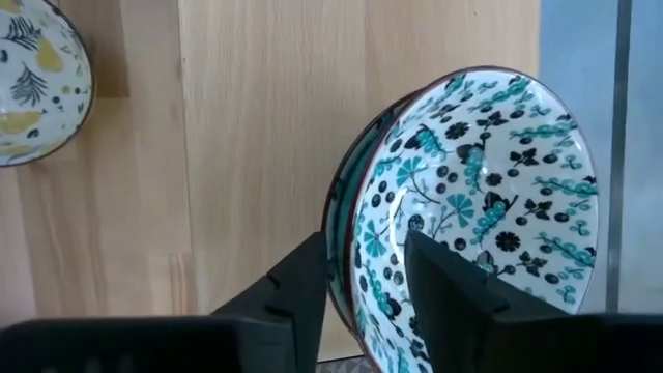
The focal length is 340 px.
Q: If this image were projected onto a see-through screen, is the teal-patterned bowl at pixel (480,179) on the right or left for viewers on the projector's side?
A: right
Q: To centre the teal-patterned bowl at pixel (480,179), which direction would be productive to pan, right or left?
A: right
